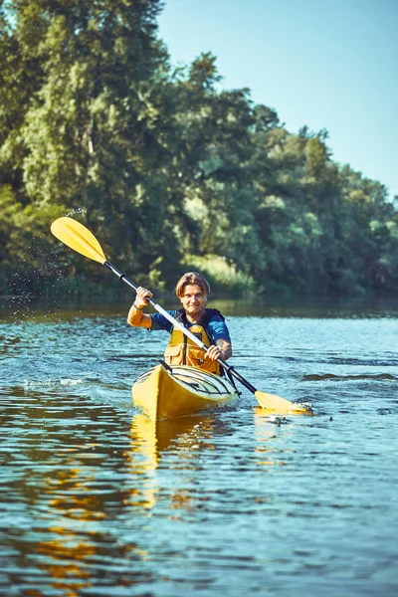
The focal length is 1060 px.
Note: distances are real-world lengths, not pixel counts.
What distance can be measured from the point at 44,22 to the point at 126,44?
3.99m

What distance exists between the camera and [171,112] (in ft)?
135

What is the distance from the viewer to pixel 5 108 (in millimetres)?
42438

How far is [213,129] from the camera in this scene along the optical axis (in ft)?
170

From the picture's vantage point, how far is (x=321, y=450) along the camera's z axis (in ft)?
24.9

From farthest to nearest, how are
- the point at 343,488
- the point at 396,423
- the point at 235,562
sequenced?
the point at 396,423 → the point at 343,488 → the point at 235,562

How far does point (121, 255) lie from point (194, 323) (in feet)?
101

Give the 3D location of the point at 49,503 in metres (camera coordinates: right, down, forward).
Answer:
(-0.80, 1.10, 5.65)

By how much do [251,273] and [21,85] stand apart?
1702 centimetres

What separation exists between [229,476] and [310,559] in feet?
6.00

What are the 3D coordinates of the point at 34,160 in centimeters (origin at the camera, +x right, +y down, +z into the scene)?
(-599, -501, 3853)

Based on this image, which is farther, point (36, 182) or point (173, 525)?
point (36, 182)

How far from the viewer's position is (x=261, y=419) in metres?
9.38

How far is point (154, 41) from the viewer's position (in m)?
44.6

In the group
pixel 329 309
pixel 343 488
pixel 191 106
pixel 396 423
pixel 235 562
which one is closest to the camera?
pixel 235 562

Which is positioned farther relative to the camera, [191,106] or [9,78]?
[191,106]

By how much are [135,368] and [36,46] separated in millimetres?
29579

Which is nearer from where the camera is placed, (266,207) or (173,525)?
(173,525)

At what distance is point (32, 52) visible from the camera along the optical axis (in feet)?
135

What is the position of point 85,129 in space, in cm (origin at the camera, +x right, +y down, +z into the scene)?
(-426, -630, 3959)

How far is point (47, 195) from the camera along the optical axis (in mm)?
38188

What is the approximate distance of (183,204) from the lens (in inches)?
1917

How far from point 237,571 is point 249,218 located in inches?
1908
